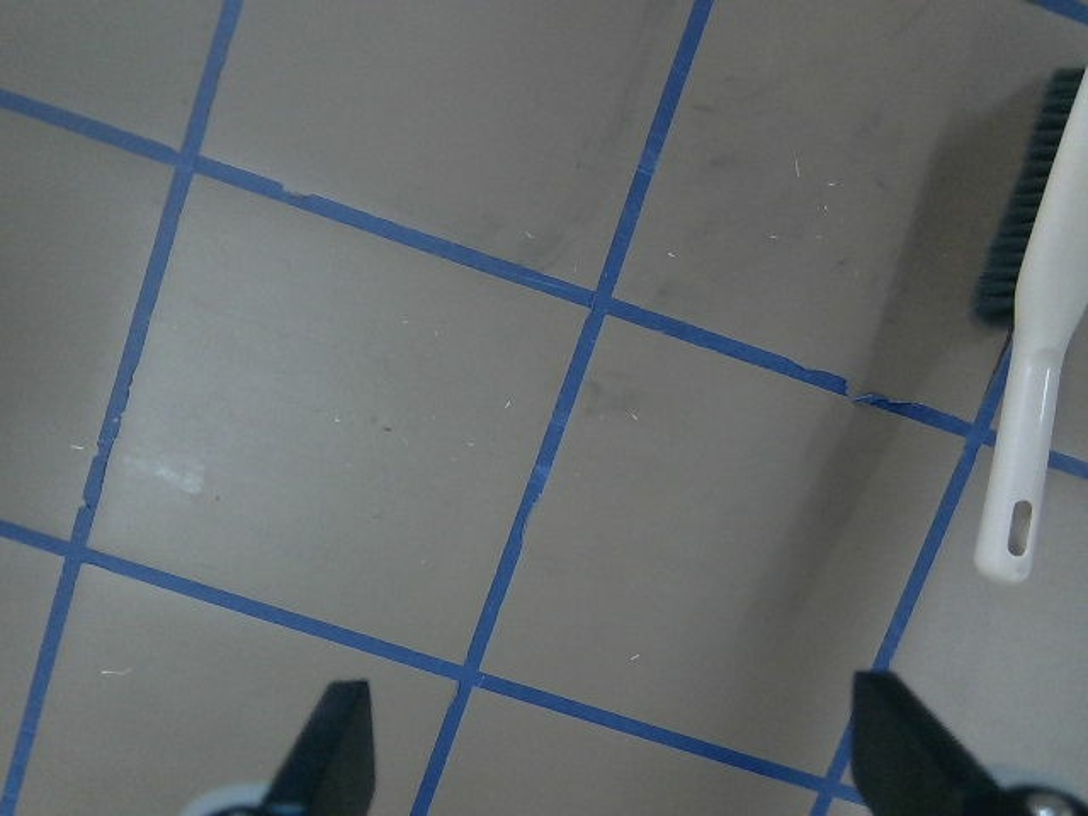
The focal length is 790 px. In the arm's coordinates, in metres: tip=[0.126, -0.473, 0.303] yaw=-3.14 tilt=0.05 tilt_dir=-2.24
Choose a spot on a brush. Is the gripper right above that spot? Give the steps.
Brush: pixel (1032, 281)
Going straight down, the gripper lands at: (557, 473)
Error right in the image ≈ 0.242 m
Error up in the image ≈ 0.103 m
Image right, in the arm's axes = (cos(yaw), sin(yaw)) = (cos(-3.14), sin(-3.14)) = (-1.000, -0.002)
Image up, in the arm's axes = (-sin(yaw), cos(yaw)) = (0.002, -1.000)
Move = error right × image right + error up × image up = 0.242 × (-1.000, -0.002) + 0.103 × (0.002, -1.000) = (-0.242, -0.103) m
Goal = tip + move = (0.126, -0.473) + (-0.242, -0.103) = (-0.116, -0.576) m
Distance to move = √((-0.242)² + (-0.103)²) = 0.263 m
Lined up (within 0.02 m)? 0.263 ≥ 0.02, so no
